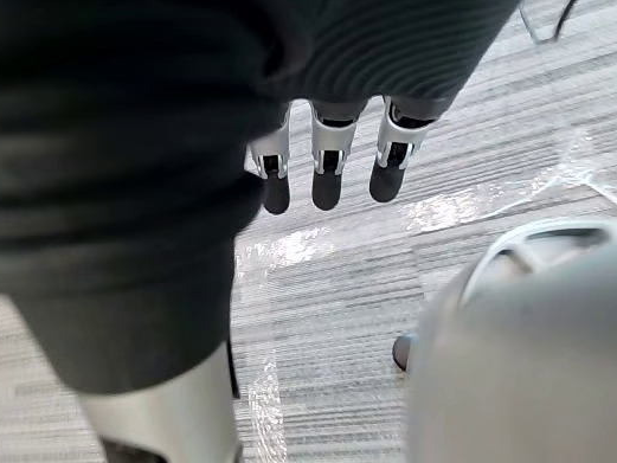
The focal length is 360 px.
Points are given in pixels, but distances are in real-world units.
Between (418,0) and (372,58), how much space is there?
0.01m

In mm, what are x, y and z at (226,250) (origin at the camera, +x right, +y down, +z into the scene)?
(-15, 4, 66)

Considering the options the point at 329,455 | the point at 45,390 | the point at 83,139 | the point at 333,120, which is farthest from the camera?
the point at 45,390

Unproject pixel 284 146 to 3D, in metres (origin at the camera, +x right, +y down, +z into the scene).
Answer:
(-0.010, -0.035, 0.147)

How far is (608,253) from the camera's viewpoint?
0.421 feet

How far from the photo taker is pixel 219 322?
0.07 m

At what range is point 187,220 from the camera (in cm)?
5.4

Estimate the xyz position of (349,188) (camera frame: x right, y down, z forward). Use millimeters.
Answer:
(72, -74, 627)

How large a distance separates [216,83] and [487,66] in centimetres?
68.3

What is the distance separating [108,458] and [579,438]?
0.595 ft

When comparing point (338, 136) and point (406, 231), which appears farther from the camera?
point (406, 231)

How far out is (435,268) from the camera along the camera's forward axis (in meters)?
0.56

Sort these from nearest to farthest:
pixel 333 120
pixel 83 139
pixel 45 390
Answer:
pixel 83 139 → pixel 333 120 → pixel 45 390

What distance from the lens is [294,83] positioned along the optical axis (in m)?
0.08

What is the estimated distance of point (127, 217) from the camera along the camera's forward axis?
0.05 m

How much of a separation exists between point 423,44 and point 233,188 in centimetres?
5.0

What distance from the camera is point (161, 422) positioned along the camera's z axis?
59mm

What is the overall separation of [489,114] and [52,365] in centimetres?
65.9

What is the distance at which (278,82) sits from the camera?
7.0cm

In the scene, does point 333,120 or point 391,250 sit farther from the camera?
point 391,250

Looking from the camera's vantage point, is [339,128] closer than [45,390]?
Yes

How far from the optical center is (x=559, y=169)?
536 millimetres

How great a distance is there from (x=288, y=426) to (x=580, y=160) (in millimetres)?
593
